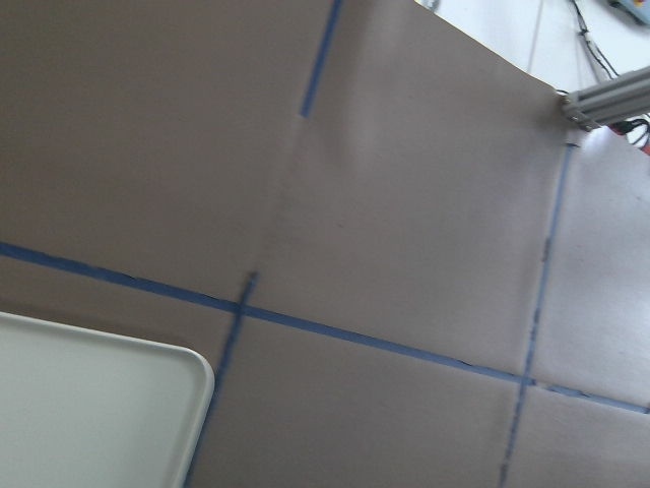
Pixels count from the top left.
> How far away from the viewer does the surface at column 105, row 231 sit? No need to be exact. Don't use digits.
Forty centimetres
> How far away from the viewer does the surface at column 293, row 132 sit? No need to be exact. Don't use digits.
Forty-eight centimetres
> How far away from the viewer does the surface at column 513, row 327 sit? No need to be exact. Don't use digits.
Sixty-three centimetres
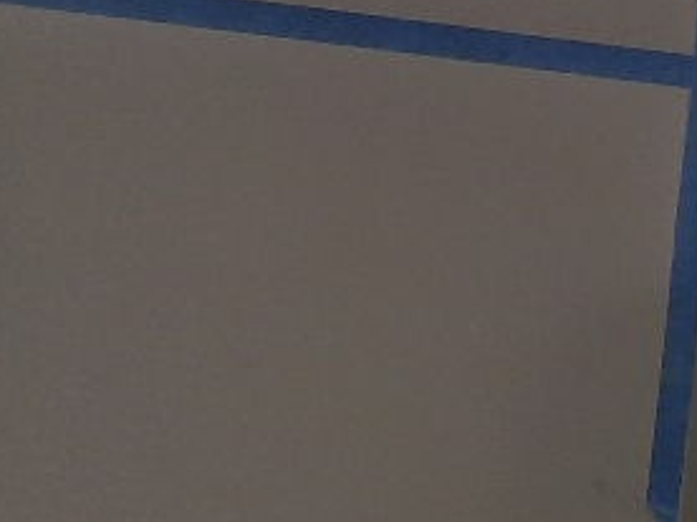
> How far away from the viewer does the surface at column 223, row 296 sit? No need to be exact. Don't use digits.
Thirty-five centimetres
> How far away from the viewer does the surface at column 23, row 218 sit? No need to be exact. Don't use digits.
Thirty-six centimetres
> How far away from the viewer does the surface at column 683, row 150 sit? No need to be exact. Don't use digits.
Thirty-five centimetres
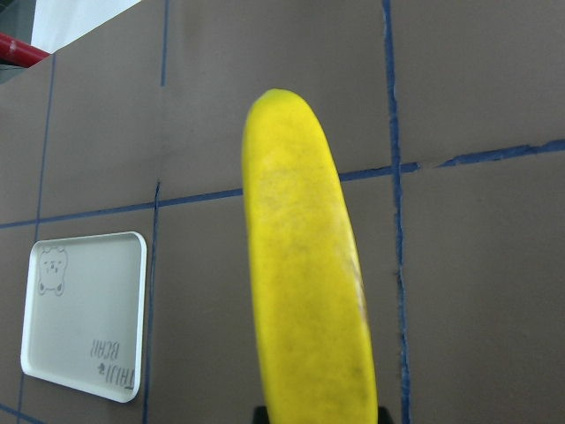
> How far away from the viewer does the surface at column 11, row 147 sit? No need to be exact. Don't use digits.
One hundred two centimetres
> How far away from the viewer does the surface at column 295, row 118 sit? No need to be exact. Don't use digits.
Fourteen centimetres
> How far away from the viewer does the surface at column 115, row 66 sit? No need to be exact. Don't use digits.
Eighty centimetres
